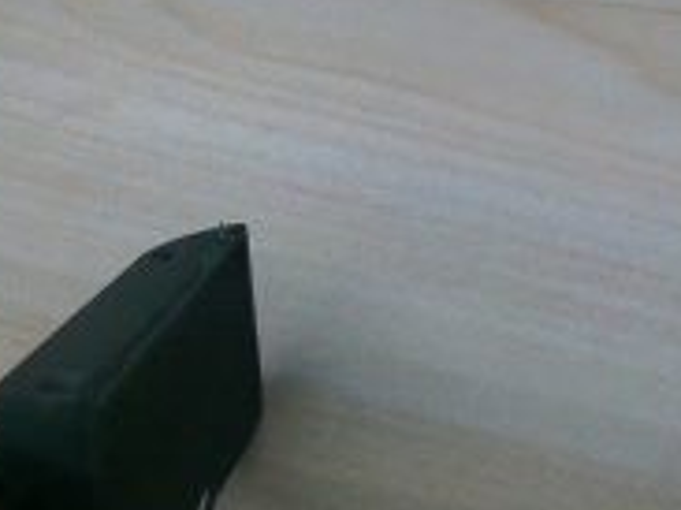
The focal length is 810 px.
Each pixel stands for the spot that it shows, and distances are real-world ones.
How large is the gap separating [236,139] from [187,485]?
62mm

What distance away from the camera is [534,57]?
4.89 inches

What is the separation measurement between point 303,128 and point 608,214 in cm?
4.8

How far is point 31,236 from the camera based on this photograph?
12.5 cm

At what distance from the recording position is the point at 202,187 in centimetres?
12.4

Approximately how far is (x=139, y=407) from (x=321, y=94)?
0.071m

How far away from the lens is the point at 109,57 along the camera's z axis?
0.451 feet

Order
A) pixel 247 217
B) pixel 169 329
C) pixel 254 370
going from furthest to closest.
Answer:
1. pixel 247 217
2. pixel 254 370
3. pixel 169 329

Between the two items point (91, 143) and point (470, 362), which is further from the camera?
point (91, 143)

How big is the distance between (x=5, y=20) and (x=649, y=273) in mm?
113

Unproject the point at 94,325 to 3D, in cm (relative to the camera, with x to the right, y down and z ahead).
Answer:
(-2.0, 0.6, 7.2)

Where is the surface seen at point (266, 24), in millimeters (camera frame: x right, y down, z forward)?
(-12, -38, 136)

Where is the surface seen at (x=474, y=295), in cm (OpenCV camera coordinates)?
(1.8, 0.6, 10.9)

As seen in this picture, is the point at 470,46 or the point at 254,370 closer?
the point at 254,370

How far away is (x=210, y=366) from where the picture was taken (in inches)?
3.16

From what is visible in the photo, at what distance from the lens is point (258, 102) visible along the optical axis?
12.9 centimetres

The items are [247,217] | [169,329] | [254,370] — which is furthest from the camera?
[247,217]

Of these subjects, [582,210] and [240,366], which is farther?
[582,210]

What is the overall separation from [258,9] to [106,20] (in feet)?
0.083

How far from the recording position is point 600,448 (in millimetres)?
97

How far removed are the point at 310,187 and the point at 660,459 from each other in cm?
6.1

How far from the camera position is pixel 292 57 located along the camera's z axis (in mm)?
132

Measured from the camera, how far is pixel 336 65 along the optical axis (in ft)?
0.425
